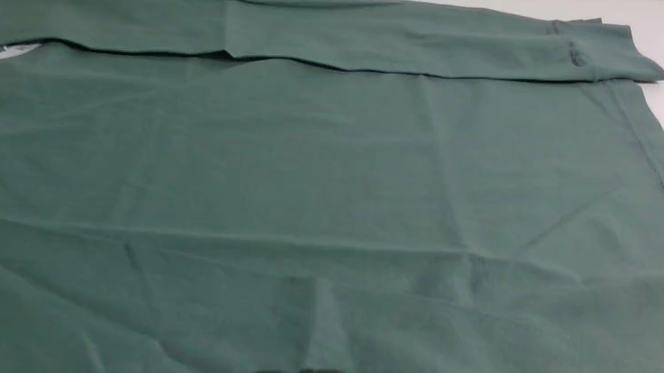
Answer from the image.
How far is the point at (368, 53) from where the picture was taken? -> The distance from the camera to the point at (368, 53) is 59.5 cm.
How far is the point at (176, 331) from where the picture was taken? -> The distance from the camera to the point at (176, 331) is 33.1 cm.
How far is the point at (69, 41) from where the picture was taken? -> The distance from the camera to the point at (69, 41) is 55.4 cm.
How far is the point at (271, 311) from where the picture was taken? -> The distance from the camera to the point at (271, 311) is 34.9 cm.
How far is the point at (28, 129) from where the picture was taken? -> The distance from the camera to the point at (28, 129) is 45.5 cm.
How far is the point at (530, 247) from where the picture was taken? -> The distance from the camera to the point at (530, 247) is 41.3 cm.
